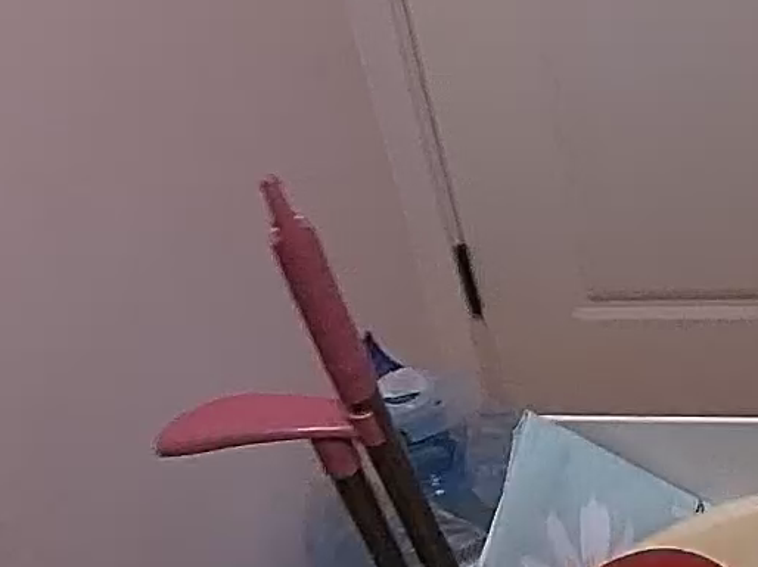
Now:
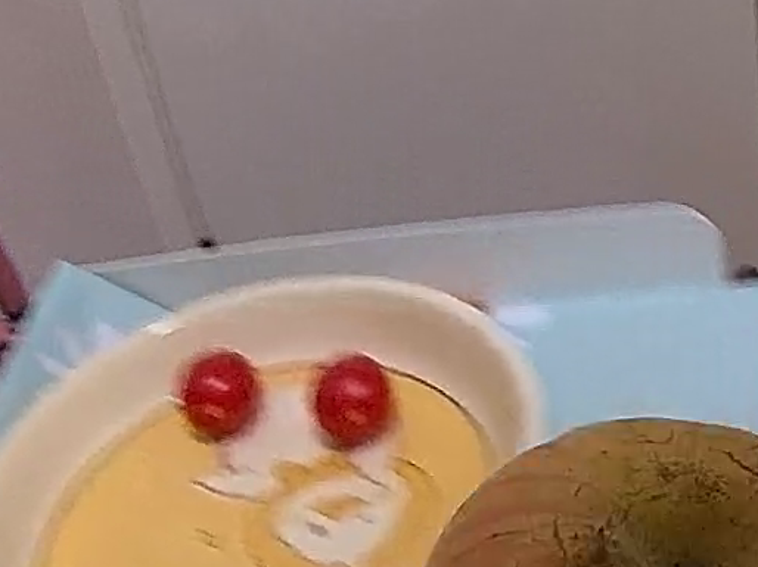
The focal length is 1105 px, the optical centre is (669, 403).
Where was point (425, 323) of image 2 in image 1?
out of view
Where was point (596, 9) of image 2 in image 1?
out of view
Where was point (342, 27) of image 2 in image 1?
[637, 34]
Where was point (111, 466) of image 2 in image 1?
out of view
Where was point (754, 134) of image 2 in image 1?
out of view
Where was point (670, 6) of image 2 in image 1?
out of view
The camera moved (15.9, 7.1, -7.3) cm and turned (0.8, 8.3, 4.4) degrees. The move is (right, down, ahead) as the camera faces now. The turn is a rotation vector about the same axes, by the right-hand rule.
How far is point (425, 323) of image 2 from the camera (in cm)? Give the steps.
Same point in image 1: out of view, so can't triangulate
Depth: about 38.6 cm
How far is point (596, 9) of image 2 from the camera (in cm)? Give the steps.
Same point in image 1: out of view, so can't triangulate
Depth: about 123.1 cm
